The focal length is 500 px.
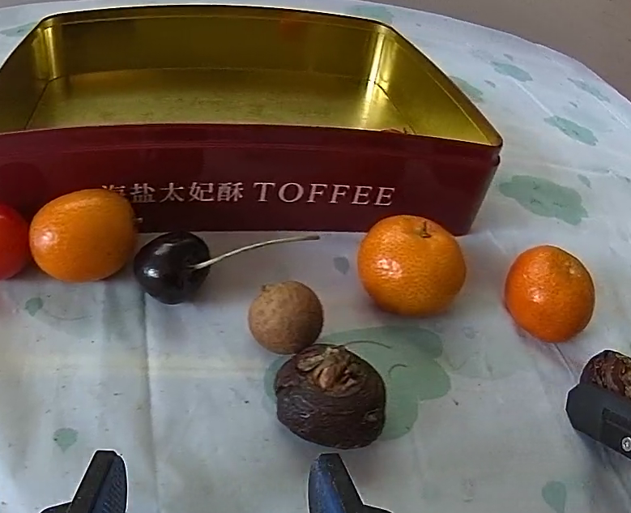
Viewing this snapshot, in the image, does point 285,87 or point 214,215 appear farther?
point 285,87

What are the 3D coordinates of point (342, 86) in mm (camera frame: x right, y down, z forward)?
(23, -123, 346)

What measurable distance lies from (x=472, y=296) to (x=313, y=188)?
0.083m

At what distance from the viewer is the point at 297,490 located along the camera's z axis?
5.31 inches

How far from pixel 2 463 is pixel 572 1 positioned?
95.9cm

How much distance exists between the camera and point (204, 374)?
0.158 metres

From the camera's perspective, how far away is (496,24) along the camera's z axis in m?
0.721

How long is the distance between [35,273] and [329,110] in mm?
208

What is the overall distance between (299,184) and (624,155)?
0.380 m

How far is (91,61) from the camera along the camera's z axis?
29.9 cm

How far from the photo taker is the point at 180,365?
0.518ft

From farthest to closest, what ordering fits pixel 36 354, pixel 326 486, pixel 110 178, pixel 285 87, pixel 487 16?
pixel 487 16 > pixel 285 87 > pixel 110 178 > pixel 36 354 > pixel 326 486

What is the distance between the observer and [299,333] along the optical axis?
6.21 inches

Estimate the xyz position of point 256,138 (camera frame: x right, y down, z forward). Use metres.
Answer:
(-0.021, -0.044, 0.182)

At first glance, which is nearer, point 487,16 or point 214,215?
point 214,215

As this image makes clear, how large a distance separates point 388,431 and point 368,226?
9.8cm

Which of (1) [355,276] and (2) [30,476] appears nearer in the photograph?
(2) [30,476]

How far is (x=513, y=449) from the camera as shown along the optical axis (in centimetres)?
16.0

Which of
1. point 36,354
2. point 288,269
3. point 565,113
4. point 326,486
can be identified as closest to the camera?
point 326,486

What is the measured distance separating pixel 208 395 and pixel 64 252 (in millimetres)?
71

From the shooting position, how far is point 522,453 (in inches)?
6.28

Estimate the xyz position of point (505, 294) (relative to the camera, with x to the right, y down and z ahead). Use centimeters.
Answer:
(8.4, 1.4, 20.8)

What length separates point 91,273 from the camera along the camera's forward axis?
0.538 feet
